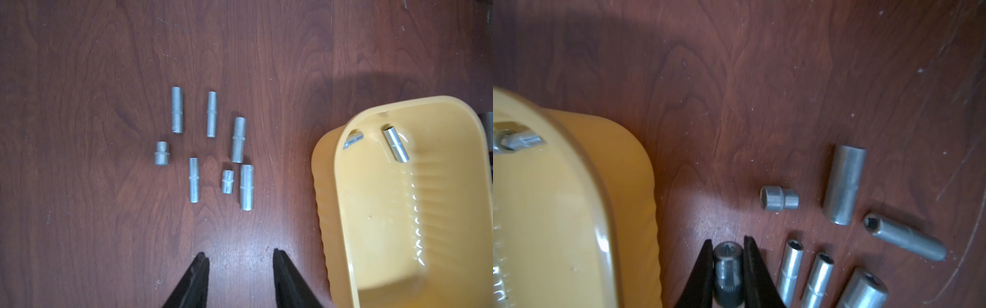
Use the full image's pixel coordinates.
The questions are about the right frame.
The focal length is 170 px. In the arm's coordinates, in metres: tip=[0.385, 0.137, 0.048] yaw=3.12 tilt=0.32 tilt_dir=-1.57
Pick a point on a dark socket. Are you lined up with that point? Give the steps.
Dark socket: pixel (729, 260)
Spot straight below the gripper: (733, 250)
Error right in the picture ≈ -0.001 m
Error up in the picture ≈ 0.009 m, ignoring height (the point only appears below the landing spot because of the viewpoint)
Picture right, in the arm's axes = (cos(yaw), sin(yaw)) = (cos(3.12), sin(3.12)) = (-1.000, 0.022)
Picture up, in the arm's axes = (-sin(yaw), cos(yaw)) = (-0.022, -1.000)
Move = error right × picture right + error up × picture up = -0.001 × (-1.000, 0.022) + 0.009 × (-0.022, -1.000) = (0.001, -0.009) m
Target = tip + move = (0.385, 0.137) + (0.001, -0.009) = (0.386, 0.128) m
Length of the move = √(0.001² + (-0.009)²) = 0.009 m
Lined up (within 0.02 m)? 0.009 < 0.02, so yes
